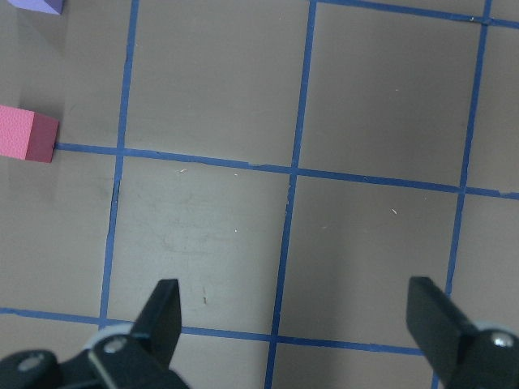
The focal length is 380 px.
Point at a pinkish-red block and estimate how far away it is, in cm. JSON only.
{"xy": [28, 133], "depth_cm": 45.5}
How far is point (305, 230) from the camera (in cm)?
52.9
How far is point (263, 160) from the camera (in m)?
0.52
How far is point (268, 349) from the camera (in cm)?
53.3
